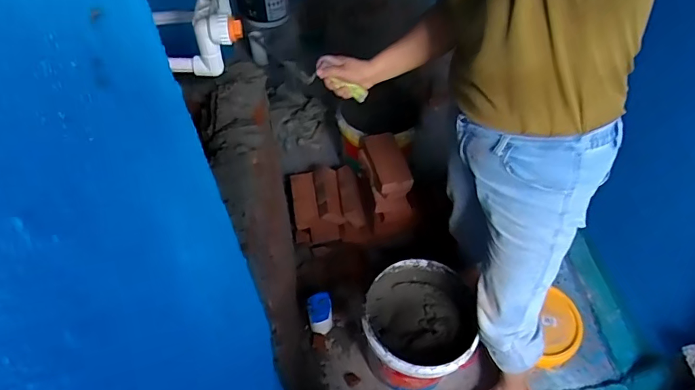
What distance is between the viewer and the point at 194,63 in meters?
0.67

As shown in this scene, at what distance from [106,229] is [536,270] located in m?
0.83

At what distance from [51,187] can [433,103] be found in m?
2.05

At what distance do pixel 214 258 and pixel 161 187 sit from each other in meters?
0.15

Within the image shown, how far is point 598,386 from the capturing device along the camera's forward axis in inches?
53.43

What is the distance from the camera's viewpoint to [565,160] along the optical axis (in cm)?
72.9

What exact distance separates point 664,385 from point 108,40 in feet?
5.26

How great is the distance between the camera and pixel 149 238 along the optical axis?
30.7 centimetres

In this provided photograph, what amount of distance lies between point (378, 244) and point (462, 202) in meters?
0.63

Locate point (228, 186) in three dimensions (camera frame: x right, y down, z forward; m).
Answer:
(-0.187, -0.013, 0.711)

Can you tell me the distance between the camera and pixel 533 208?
2.641ft

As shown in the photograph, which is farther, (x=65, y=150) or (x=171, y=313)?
(x=171, y=313)

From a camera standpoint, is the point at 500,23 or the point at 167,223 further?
the point at 500,23

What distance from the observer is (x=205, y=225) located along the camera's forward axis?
0.44m

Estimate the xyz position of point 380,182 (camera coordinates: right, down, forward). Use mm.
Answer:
(104, -39, 1408)

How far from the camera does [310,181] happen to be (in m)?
1.66

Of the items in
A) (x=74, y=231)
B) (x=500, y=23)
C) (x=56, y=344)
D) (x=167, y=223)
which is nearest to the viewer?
(x=56, y=344)

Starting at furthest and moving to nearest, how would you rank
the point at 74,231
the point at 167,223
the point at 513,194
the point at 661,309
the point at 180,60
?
the point at 661,309, the point at 513,194, the point at 180,60, the point at 167,223, the point at 74,231

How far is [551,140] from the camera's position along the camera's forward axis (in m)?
0.71

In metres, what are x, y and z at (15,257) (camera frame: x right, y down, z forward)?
(-0.127, 0.024, 0.176)

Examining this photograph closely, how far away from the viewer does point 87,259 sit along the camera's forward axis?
228 millimetres

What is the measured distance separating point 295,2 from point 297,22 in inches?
4.41

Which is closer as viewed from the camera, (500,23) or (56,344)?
(56,344)
